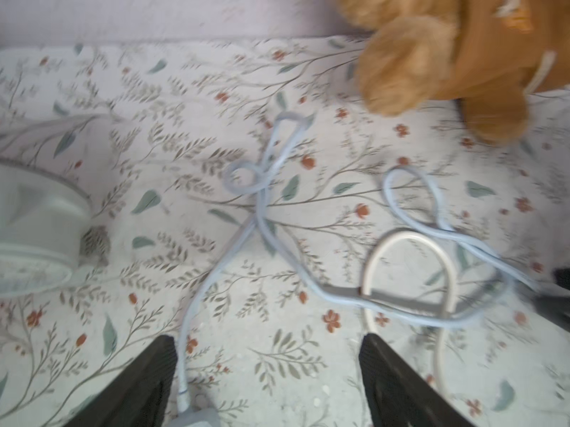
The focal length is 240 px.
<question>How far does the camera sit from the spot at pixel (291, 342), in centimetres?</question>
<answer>20.5 centimetres</answer>
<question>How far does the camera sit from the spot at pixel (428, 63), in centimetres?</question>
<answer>18.1 centimetres</answer>
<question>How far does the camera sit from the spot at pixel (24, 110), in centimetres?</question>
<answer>25.8 centimetres</answer>
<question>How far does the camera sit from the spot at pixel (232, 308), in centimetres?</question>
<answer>21.0 centimetres</answer>
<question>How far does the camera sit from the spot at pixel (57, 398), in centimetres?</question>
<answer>18.4 centimetres</answer>
